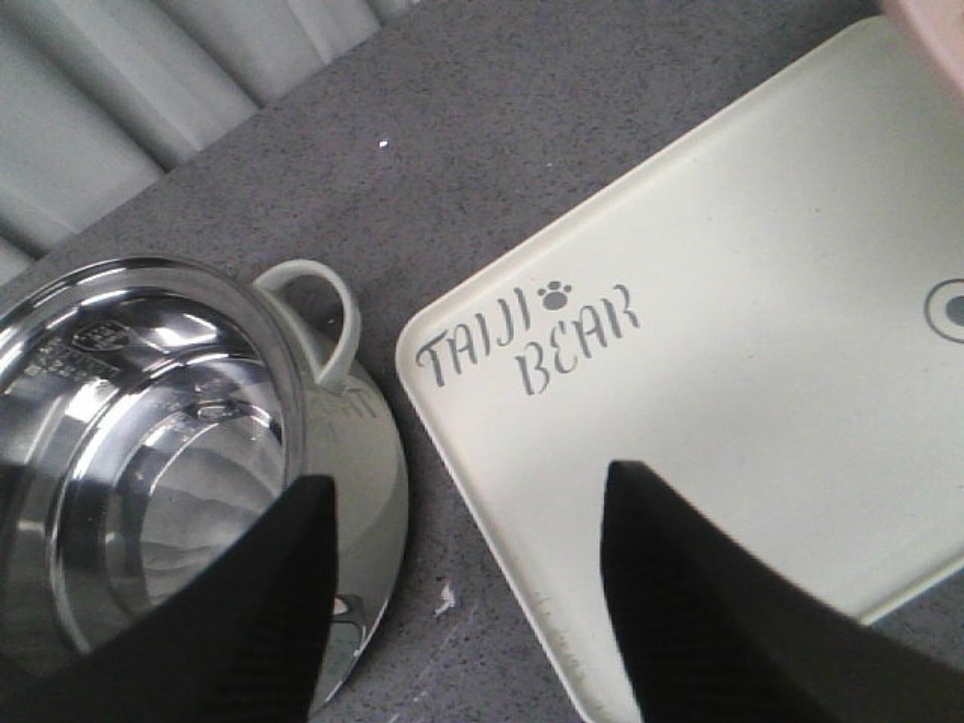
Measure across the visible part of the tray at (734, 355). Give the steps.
Real size ≈ 27.1 cm
Edges: (625, 175), (889, 608)
Size in the image = √((889 − 625)² + (608 − 175)²) = 507 px
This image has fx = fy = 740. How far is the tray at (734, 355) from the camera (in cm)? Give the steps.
Depth = focal length × real size ÷ size in the image = 740 × 27.1 ÷ 507 = 39.6 cm
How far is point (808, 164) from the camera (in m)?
0.438
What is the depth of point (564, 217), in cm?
46.6
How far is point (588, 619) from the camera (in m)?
0.378
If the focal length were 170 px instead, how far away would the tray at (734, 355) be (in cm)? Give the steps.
Depth = focal length × real size ÷ size in the image = 170 × 27.1 ÷ 507 = 9.1 cm
